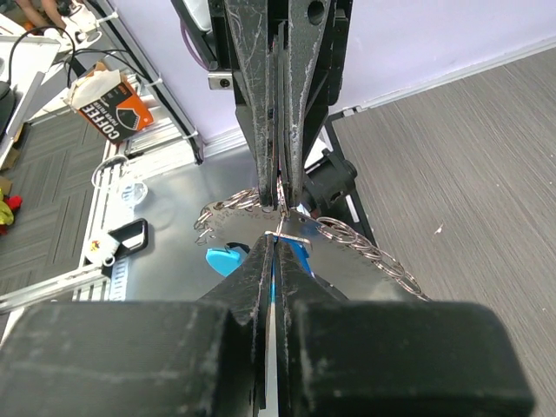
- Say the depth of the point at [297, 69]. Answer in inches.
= 5.5
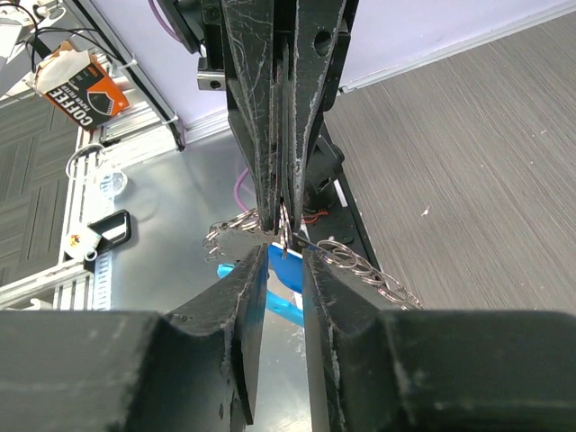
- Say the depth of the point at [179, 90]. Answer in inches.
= 28.5
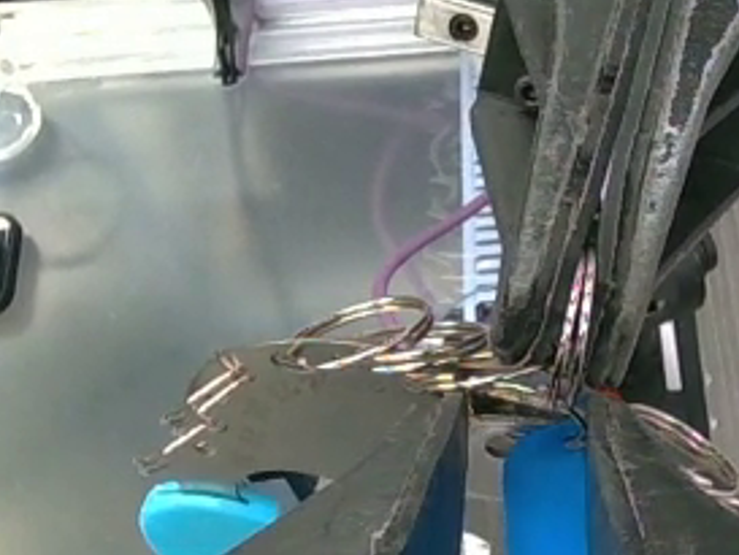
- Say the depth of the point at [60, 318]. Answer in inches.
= 27.8
